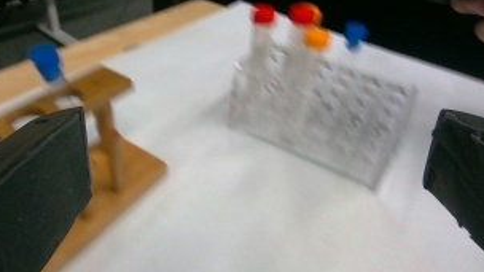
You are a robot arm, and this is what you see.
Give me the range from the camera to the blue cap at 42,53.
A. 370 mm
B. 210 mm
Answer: B
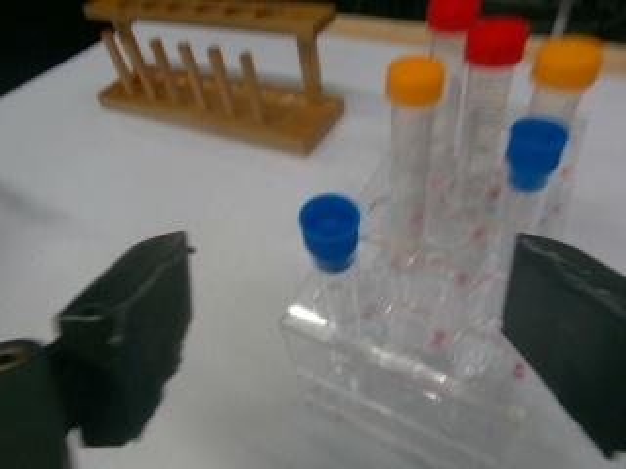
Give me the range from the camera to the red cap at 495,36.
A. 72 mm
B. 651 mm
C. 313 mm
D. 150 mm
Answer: D
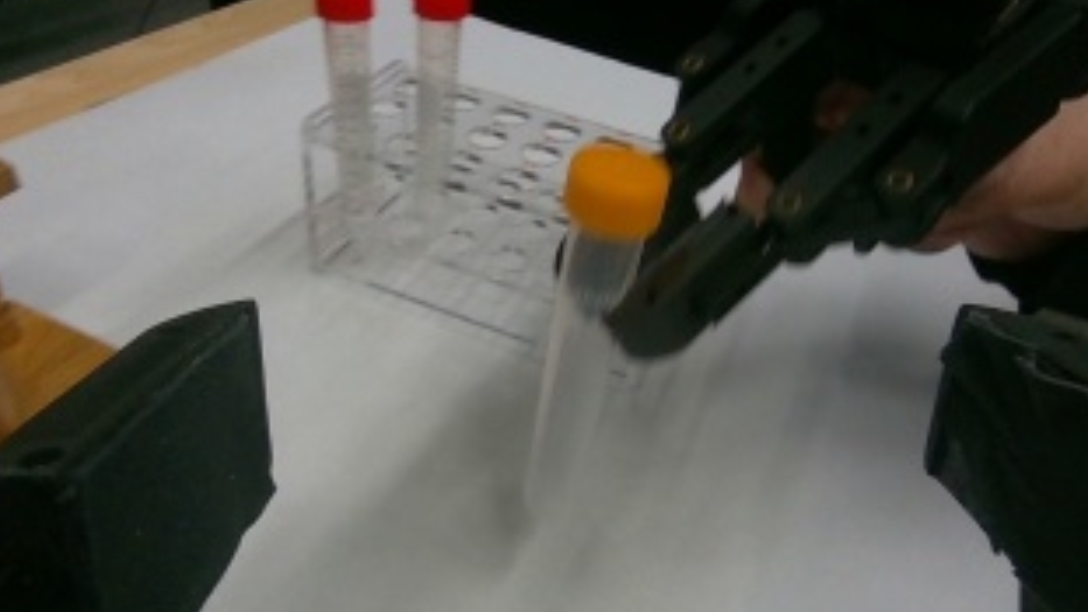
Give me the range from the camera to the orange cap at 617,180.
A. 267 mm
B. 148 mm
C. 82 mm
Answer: B
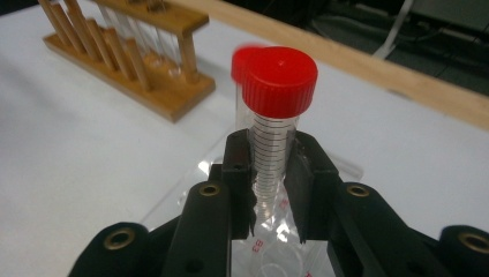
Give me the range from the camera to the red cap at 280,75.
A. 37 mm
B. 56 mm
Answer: B
